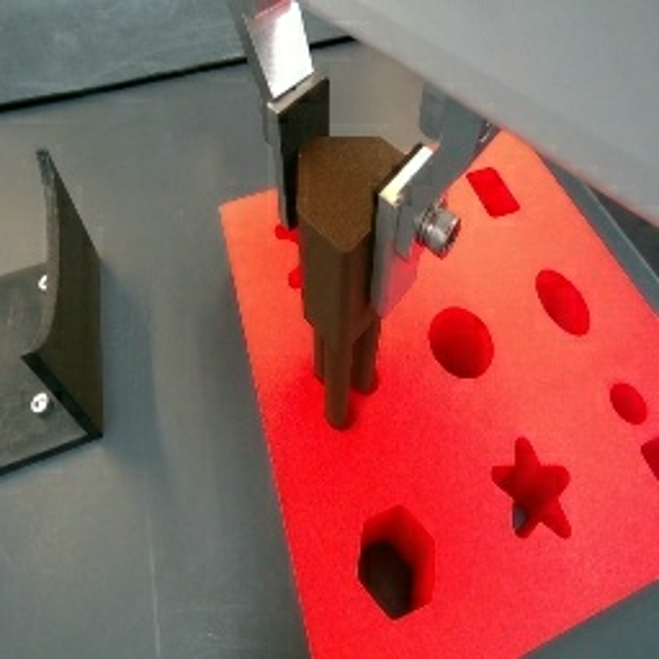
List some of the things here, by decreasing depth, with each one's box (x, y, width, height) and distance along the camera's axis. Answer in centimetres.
black metal bracket: [0, 152, 103, 322], 21.0 cm
red shape sorting board: [221, 134, 438, 525], 18.5 cm

